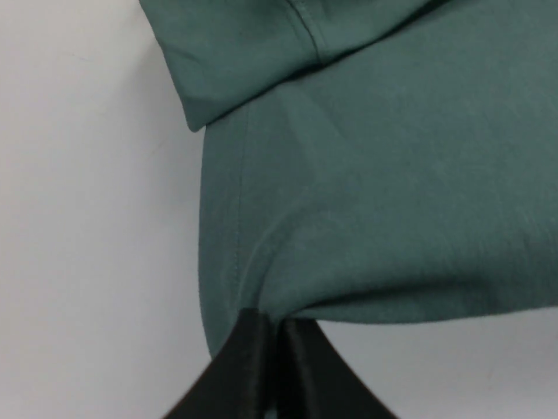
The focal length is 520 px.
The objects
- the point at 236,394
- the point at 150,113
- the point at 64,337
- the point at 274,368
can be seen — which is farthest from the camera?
the point at 64,337

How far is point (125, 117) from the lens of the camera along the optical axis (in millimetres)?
312

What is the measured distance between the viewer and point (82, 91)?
0.328m

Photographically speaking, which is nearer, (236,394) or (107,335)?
(236,394)

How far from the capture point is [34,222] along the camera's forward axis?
363mm

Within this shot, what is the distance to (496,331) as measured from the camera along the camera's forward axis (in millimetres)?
225

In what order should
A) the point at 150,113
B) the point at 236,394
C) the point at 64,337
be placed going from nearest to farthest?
1. the point at 236,394
2. the point at 150,113
3. the point at 64,337

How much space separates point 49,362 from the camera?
37.0cm

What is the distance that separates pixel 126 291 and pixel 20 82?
0.536 feet

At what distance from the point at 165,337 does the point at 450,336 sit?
16.7cm

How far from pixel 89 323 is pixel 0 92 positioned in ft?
0.574

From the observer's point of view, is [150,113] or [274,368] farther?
[150,113]

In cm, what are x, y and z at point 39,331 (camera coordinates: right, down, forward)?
(-17.2, 8.8, 37.2)

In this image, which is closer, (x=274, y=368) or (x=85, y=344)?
(x=274, y=368)

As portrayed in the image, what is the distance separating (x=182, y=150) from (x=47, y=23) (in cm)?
13.5

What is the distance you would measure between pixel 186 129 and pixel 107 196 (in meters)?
0.075

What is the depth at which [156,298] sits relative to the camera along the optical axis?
315 millimetres

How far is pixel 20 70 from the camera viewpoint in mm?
355

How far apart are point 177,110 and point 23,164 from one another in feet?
0.467

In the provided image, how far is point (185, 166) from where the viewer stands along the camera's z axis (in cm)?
29.4

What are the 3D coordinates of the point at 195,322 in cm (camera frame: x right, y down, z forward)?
(-4.8, 6.5, 30.2)

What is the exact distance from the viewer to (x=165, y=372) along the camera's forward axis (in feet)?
1.041

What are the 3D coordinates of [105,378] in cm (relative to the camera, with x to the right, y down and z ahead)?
(-11.5, 11.2, 34.3)
